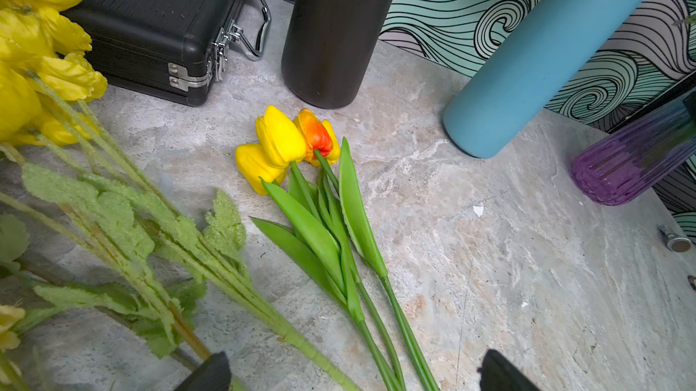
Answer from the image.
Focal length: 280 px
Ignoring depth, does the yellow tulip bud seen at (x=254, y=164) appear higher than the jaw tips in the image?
Yep.
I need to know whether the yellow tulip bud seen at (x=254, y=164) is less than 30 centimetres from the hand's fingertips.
Yep.
